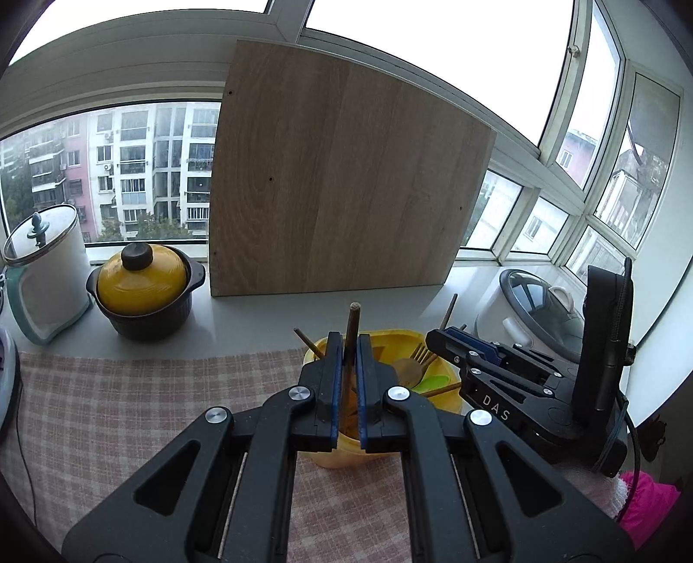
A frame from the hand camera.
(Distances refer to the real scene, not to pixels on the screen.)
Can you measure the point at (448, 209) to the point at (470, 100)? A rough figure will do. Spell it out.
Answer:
Twelve inches.
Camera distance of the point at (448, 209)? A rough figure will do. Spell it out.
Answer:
Twenty-one inches.
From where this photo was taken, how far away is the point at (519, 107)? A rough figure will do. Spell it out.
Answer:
Twenty-three inches.
